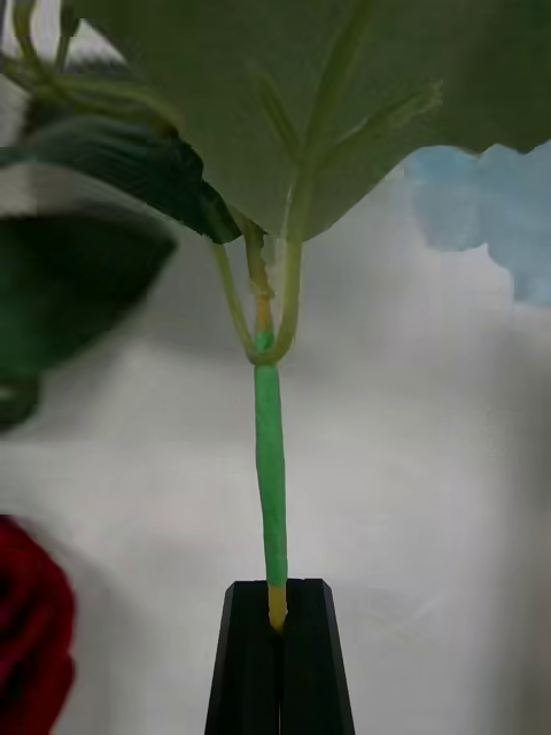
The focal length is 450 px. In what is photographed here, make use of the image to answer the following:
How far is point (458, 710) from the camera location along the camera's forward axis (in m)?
0.149

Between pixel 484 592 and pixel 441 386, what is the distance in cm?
7.0

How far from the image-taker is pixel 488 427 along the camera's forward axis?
0.143 metres

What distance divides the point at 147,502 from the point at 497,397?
116mm

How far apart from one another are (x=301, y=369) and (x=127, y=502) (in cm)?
7.0

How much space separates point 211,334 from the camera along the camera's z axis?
0.140m

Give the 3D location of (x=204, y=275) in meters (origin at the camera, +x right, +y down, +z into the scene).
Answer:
(-0.020, -0.029, 0.139)

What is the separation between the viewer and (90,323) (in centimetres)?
13.3

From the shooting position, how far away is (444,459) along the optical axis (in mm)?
143

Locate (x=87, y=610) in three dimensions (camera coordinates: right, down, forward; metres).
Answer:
(-0.059, 0.079, 0.146)

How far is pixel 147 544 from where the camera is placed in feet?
0.474

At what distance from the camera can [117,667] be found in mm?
147

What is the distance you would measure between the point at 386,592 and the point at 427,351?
0.259 ft

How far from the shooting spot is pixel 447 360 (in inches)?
5.56

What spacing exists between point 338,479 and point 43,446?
0.094 m

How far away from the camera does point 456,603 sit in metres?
0.146

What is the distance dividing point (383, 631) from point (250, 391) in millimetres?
90

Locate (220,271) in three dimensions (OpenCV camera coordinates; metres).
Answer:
(-0.015, -0.030, 0.139)
